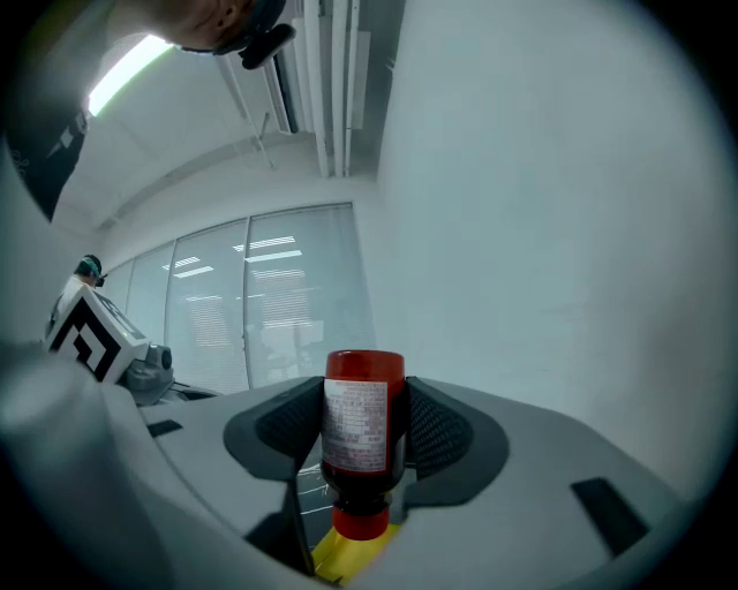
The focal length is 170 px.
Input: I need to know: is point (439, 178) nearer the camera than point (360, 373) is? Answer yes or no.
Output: no
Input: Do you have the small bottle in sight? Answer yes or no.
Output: yes
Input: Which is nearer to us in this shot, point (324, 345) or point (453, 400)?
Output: point (453, 400)
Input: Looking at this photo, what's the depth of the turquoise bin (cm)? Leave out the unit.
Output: not in the image
